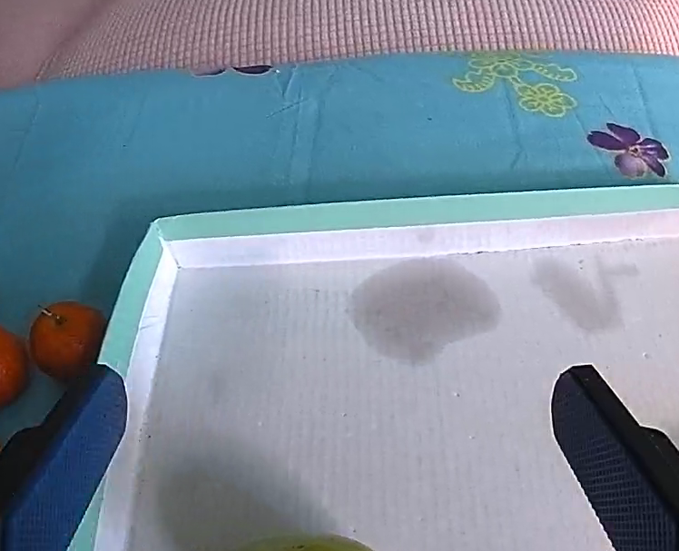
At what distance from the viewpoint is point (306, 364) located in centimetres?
21.7

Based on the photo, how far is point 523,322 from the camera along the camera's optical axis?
218 mm

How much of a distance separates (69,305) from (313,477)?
126 mm

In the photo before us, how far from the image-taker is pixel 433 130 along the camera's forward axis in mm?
300

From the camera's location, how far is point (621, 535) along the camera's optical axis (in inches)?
3.13

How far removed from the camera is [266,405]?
207 mm

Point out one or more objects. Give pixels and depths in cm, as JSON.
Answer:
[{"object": "tray", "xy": [565, 201], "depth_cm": 22.4}]

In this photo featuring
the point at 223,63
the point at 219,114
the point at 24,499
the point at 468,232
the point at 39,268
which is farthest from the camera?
the point at 223,63

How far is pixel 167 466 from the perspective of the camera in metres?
0.19

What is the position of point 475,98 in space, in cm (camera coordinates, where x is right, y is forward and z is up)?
(8.2, 31.5, 10.5)

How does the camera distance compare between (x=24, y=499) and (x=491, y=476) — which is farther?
(x=491, y=476)

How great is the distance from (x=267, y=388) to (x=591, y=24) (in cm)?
37.9

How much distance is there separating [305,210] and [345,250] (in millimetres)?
27

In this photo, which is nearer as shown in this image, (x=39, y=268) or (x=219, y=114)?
(x=39, y=268)

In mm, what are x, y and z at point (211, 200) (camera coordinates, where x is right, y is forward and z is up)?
(-67, 283, 39)

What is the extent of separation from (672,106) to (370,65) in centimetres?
20.2

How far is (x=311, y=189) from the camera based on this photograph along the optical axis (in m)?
0.28

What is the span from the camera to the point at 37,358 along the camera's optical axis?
0.699 ft
